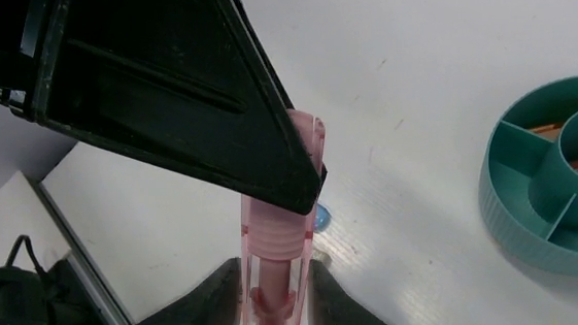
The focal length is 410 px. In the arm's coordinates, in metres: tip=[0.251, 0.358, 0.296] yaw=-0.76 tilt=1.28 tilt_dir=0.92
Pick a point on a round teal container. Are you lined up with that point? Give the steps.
Round teal container: pixel (546, 215)
Spot straight below the gripper: (273, 269)
Offset right in the image ≈ 0.156 m
Offset up in the image ≈ 0.094 m
Image right, in the arm's axes = (cos(yaw), sin(yaw)) = (cos(-0.76), sin(-0.76)) = (0.725, -0.689)
Image up, in the arm's axes = (-sin(yaw), cos(yaw)) = (0.689, 0.725)
Move = offset right · image right + offset up · image up = 0.156 · (0.725, -0.689) + 0.094 · (0.689, 0.725) = (0.178, -0.039) m
Goal = tip + move = (0.251, 0.358) + (0.178, -0.039) = (0.429, 0.319) m
Distance to move = √(0.178² + (-0.039)²) = 0.182 m
Lined up (within 0.02 m)? 0.182 ≥ 0.02, so no
